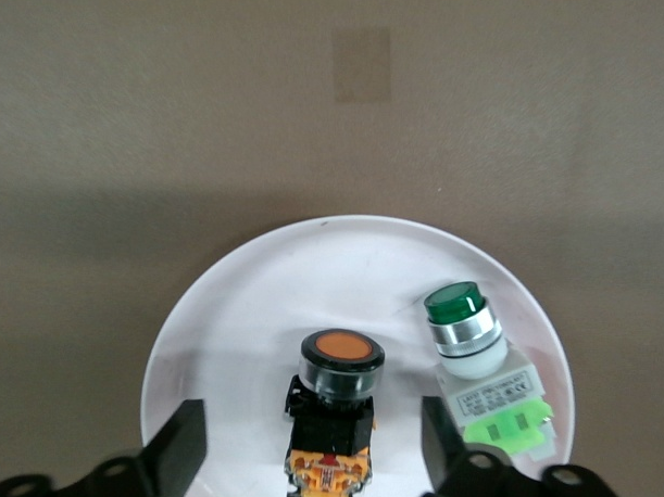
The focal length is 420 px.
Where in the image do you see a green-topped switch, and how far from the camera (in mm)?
(473, 356), 165 mm

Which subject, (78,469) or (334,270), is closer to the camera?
(334,270)

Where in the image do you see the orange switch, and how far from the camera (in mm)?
(337, 406), 169 mm

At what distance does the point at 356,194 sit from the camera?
7.13 inches

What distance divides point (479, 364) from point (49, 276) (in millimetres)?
190

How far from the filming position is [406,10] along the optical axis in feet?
0.554

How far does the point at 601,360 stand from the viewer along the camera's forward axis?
0.189 metres

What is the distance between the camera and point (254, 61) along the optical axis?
0.174 metres

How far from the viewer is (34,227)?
0.613ft

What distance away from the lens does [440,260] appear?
17.8cm

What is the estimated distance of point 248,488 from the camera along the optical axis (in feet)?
0.661

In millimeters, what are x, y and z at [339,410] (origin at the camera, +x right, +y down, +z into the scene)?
(3, 66, 170)

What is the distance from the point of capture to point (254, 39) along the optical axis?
0.172 m

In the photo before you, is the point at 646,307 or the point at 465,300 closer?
the point at 465,300

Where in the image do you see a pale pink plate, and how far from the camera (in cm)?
(241, 303), 18.6 cm

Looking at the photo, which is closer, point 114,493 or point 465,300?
point 114,493

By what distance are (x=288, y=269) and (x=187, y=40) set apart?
0.338 ft

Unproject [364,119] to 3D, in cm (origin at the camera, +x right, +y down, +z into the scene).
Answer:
(1.4, -5.4, 17.6)

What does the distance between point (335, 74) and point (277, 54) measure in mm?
25

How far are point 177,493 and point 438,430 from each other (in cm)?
8.2
